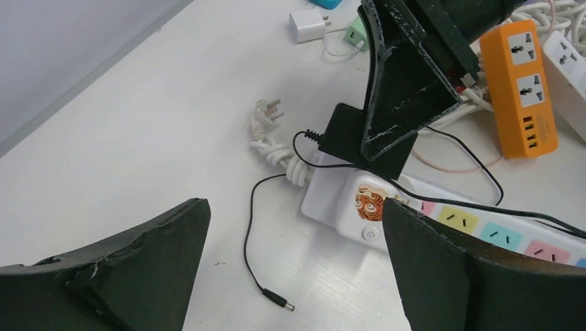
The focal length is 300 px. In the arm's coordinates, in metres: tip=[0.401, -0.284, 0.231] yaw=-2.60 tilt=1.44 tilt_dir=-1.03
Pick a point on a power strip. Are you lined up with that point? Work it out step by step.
Power strip: pixel (528, 236)
Where the gripper would land if it went straight down: (300, 285)
Gap right in the picture ≈ 0.190 m
Gap up in the picture ≈ 0.019 m
Picture right, in the arm's axes = (cos(yaw), sin(yaw)) = (cos(-2.60), sin(-2.60)) = (-0.857, -0.516)
Picture up, in the arm's axes = (-sin(yaw), cos(yaw)) = (0.516, -0.857)
Move = gap right × picture right + gap up × picture up = 0.190 × (-0.857, -0.516) + 0.019 × (0.516, -0.857) = (-0.153, -0.114) m
Target = tip + move = (0.401, -0.284) + (-0.153, -0.114) = (0.248, -0.398) m
Distance to move = √((-0.153)² + (-0.114)²) = 0.191 m
Lined up (within 0.02 m)? 0.191 ≥ 0.02, so no
